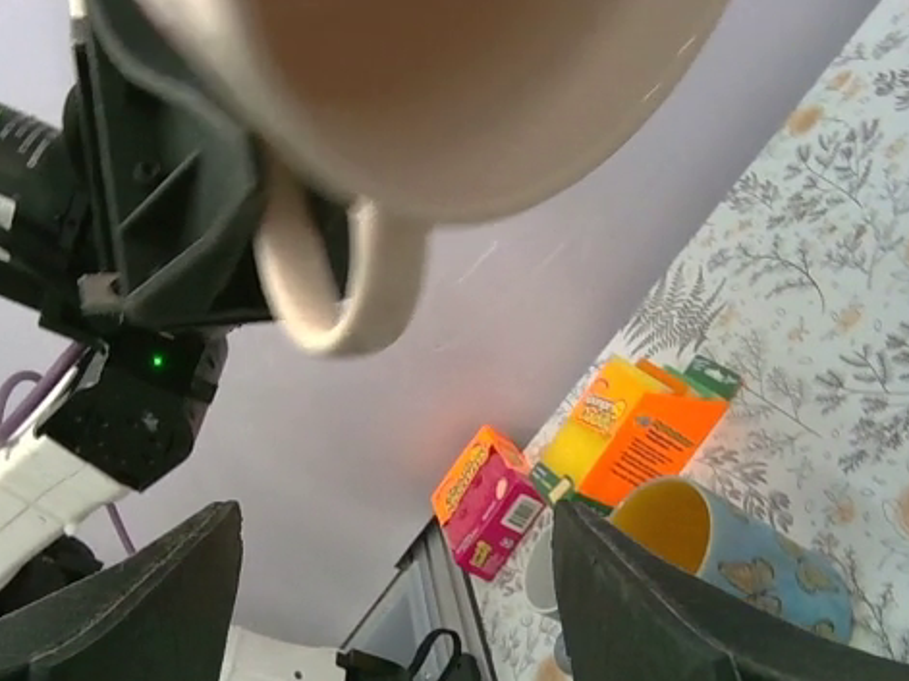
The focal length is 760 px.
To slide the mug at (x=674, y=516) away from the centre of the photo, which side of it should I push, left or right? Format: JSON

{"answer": "left"}

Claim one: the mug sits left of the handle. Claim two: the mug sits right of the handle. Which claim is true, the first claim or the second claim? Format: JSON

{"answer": "the second claim"}

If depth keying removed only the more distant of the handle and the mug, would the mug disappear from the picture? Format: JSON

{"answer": "yes"}

